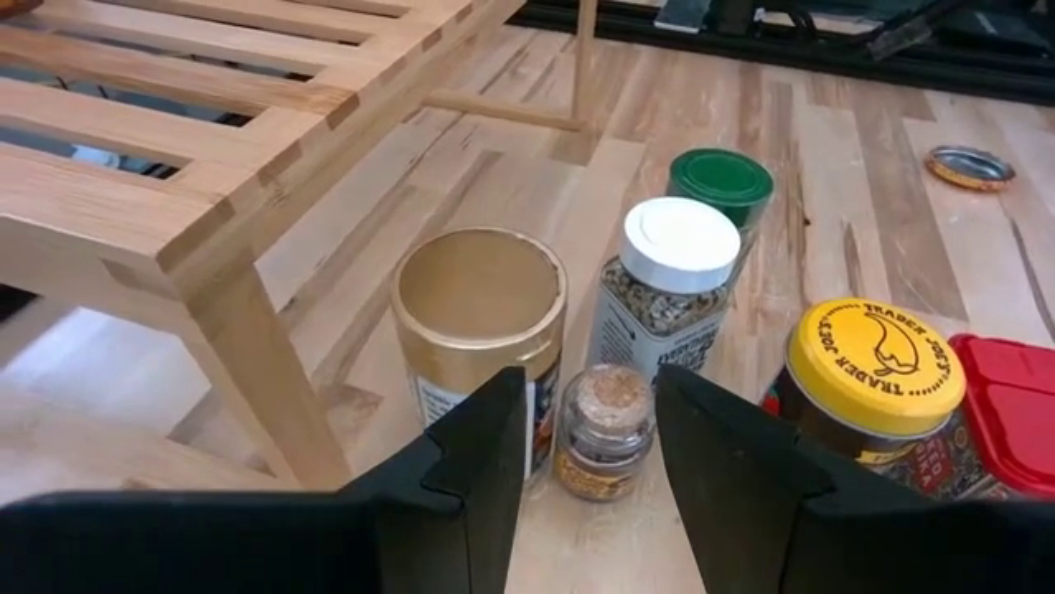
Query: If something is placed just left of the yellow-lid jar @ column 871, row 357 in the picture, is it on the side of the yellow-lid jar @ column 871, row 357 that faces the white-lid jar @ column 676, row 248?
Result: Yes.
Query: If you're looking at the yellow-lid jar @ column 871, row 357 in the image and want to look at the white-lid jar @ column 676, row 248 next, which way do you shift your gaze, left or right?
Result: Left.
Query: If a depth cutoff kept only the closer of the yellow-lid jar @ column 871, row 357 and the green-lid jar @ column 722, row 179, would the yellow-lid jar @ column 871, row 357 be cut out?
Result: No.
Query: If the photo is trimmed a little at a time from the top, which of the green-lid jar @ column 722, row 179 or the yellow-lid jar @ column 871, row 357 gets cut off first?
Result: The green-lid jar.
Query: Working up from the photo's lower edge, would the green-lid jar @ column 722, row 179 be met sooner than the yellow-lid jar @ column 871, row 357?
Result: No.
Query: After a pan to centre the green-lid jar @ column 722, row 179 that goes twice as far as needed, on which side of centre does the green-lid jar @ column 722, row 179 end up, right or left?
Result: Left.
